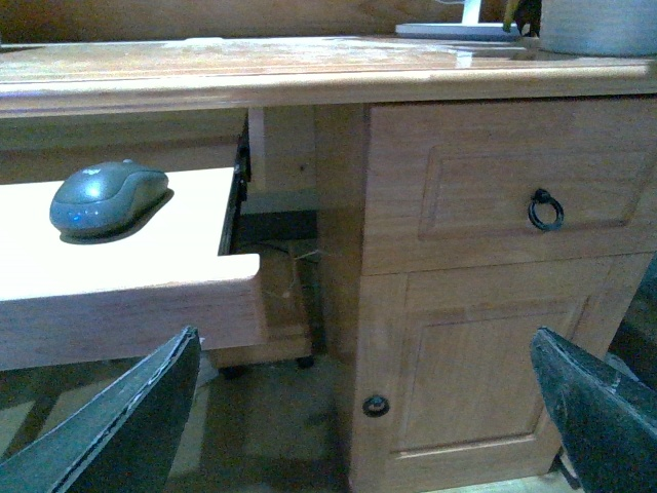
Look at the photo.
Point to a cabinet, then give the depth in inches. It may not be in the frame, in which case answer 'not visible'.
column 494, row 307, 22 in
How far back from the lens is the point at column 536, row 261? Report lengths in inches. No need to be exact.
21
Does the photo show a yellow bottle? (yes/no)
no
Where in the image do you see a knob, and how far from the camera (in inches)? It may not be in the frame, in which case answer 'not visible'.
column 376, row 405, 25 in
